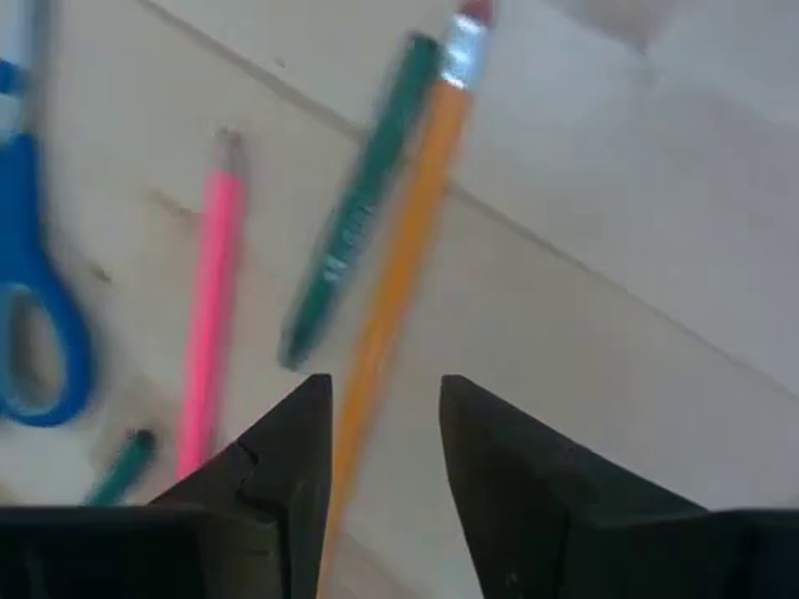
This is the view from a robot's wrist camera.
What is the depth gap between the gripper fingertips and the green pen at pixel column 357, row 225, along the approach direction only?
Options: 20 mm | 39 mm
39 mm
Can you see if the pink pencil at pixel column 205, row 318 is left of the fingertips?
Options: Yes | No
Yes
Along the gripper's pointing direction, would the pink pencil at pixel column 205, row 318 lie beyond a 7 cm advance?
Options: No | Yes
No
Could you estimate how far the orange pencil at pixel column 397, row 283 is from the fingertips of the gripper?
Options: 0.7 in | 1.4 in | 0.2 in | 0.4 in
1.4 in
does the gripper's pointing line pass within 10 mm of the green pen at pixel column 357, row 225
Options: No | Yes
No
